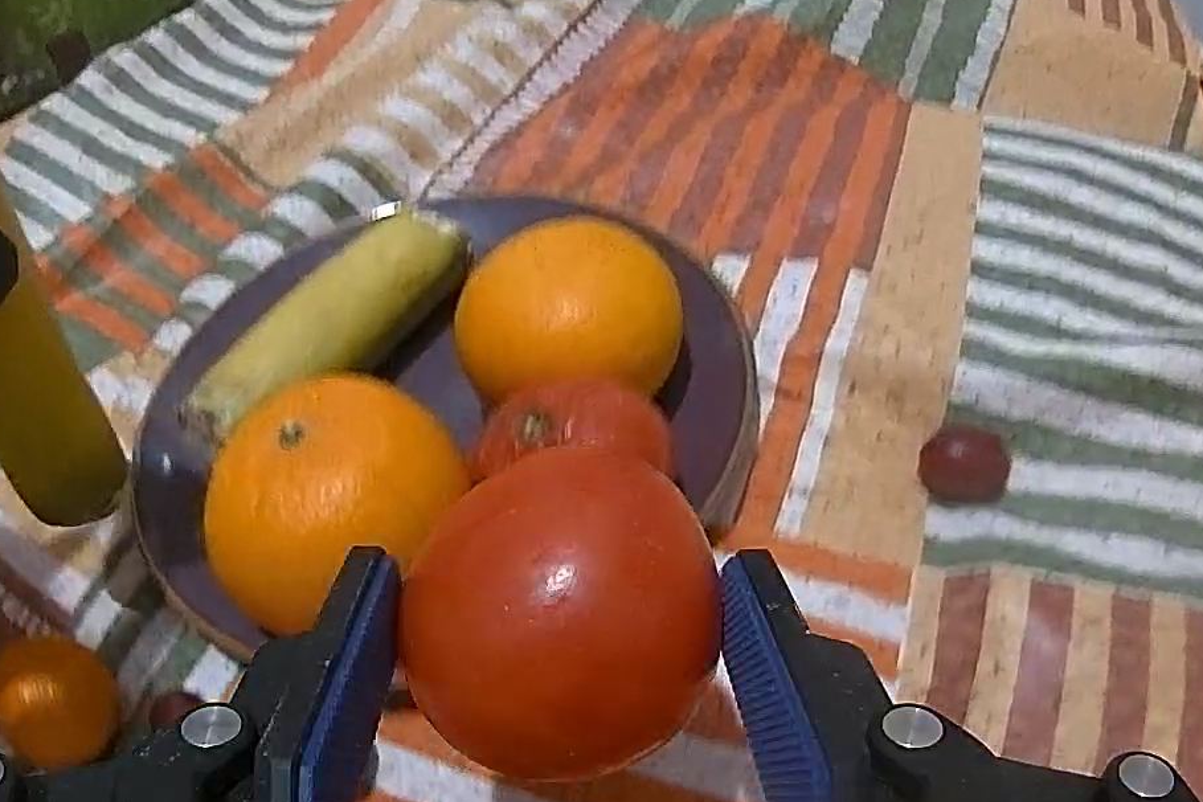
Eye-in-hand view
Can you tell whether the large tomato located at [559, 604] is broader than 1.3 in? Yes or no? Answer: yes
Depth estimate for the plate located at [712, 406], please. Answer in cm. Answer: 22.7
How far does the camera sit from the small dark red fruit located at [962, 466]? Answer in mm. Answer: 209
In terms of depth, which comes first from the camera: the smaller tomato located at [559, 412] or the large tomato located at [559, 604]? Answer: large tomato
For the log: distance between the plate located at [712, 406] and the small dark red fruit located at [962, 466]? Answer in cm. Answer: 7.4
